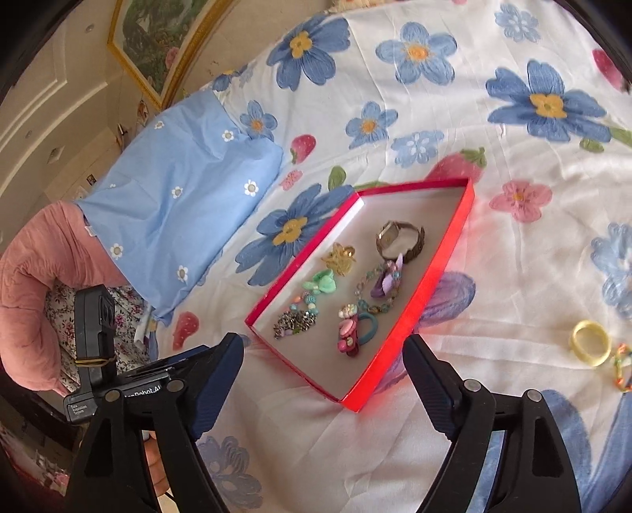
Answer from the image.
From the camera's viewpoint, is the surface at (316, 64) closer in than the surface at (462, 330)? True or false?
false
What is the depth value of the surface at (207, 253)? Use millimeters.
619 millimeters
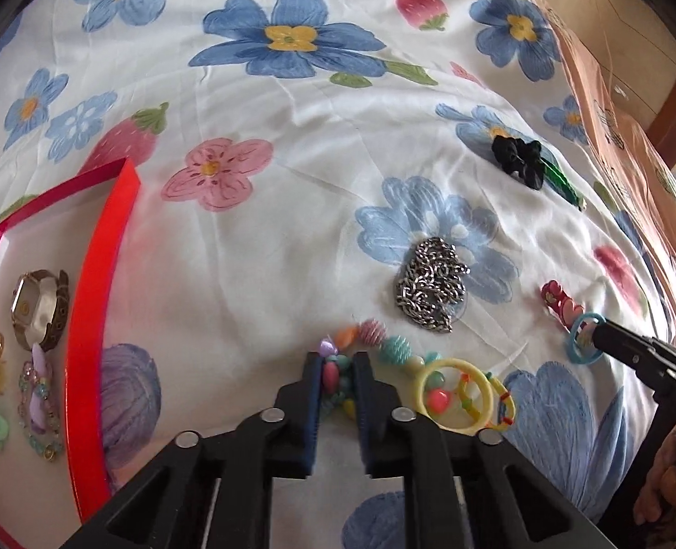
From the camera's viewpoint, is the surface at (433, 391) closer in than the surface at (157, 150)? True or false?
true
What is the depth value of the surface at (339, 239)? Use millimeters.
159 millimeters
